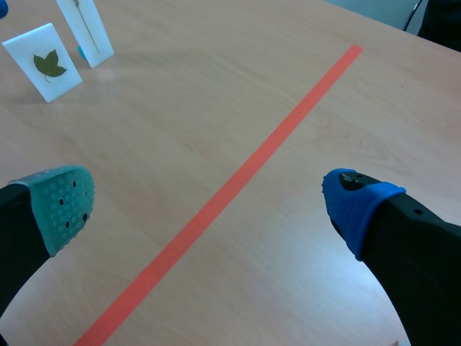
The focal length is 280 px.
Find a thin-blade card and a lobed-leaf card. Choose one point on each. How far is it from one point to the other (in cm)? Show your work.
Thin-blade card: pixel (86, 29), depth ≈ 40.0 cm
Lobed-leaf card: pixel (48, 64), depth ≈ 37.3 cm
Gap in the image plane ≈ 7.1 cm
Depth gap = 40.0 - 37.3 = 2.7 cm
Distance = √(gap in the image plane² + depth gap²) = √(7.1² + 2.7²) = 7.6 cm
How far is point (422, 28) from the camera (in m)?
0.66
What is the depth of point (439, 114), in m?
0.40
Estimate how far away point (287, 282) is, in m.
0.28
